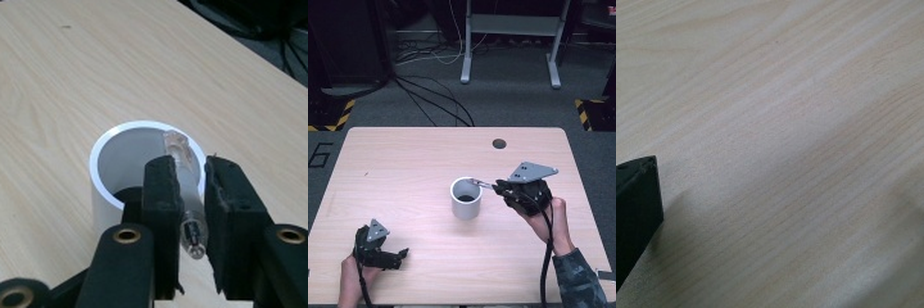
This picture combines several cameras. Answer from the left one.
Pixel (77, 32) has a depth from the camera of 49.9 cm.
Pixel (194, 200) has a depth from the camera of 9.5 cm.
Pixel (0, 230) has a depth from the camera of 29.1 cm.
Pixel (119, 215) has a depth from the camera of 22.1 cm.
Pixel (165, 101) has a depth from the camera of 42.8 cm.
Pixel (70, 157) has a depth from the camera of 35.1 cm.
